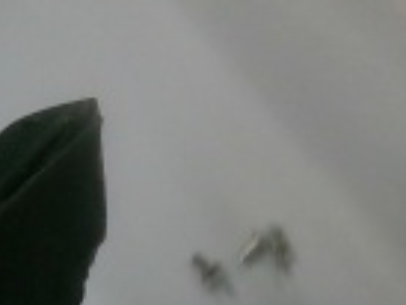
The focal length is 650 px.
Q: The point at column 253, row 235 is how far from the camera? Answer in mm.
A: The z-distance from the camera to the point at column 253, row 235 is 236 mm.
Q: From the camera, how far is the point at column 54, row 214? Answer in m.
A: Relative to the camera, the point at column 54, row 214 sits at a depth of 0.084 m.
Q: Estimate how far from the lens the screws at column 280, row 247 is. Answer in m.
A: The z-distance from the camera to the screws at column 280, row 247 is 0.232 m.
